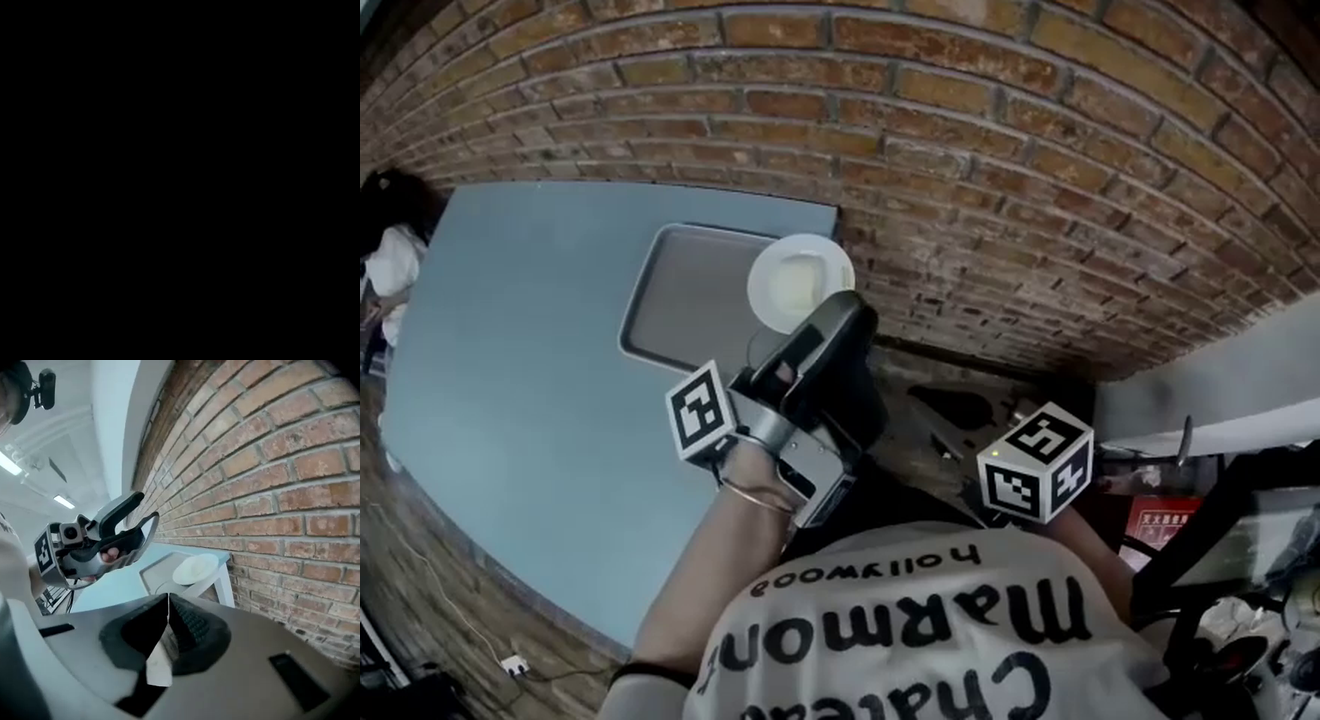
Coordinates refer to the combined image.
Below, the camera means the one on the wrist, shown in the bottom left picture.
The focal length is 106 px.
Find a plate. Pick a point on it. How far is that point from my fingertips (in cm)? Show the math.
Where the fingertips would meet: pixel (163, 591), depth ≈ 10.7 cm
Plate: pixel (193, 567), depth ≈ 35.1 cm
Forward = object depth - fingertip depth = 35.1 - 10.7 = 24.4 cm
Right of the fingertips ≈ 8.8 cm
Down from the fingertips ≈ 3.6 cm
Distance = √(forward² + right² + down²) = √(24.4² + 8.8² + 3.6²) = 26.2 cm
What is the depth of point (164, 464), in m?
0.47
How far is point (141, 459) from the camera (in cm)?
63.3
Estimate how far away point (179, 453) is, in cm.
35.6
